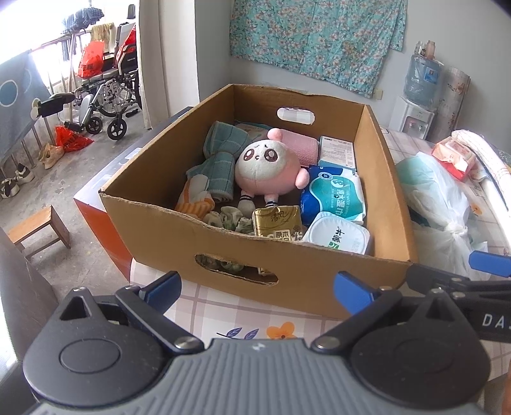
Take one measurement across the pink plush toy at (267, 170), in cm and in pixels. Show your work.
Physical size ≈ 9.2 cm
Edge pixels: (241, 188), (295, 153)
Size in pixels = √((295 - 241)² + (188 - 153)²) = 64 px
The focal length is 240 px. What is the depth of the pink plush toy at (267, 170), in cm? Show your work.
Depth = focal length × physical size / size in pixels = 240 × 9.2 / 64 = 34.5 cm
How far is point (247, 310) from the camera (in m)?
0.254
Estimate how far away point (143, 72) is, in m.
1.291
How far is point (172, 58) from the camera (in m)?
1.311
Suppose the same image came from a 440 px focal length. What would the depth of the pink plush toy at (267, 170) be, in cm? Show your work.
Depth = focal length × physical size / size in pixels = 440 × 9.2 / 64 = 63.2 cm
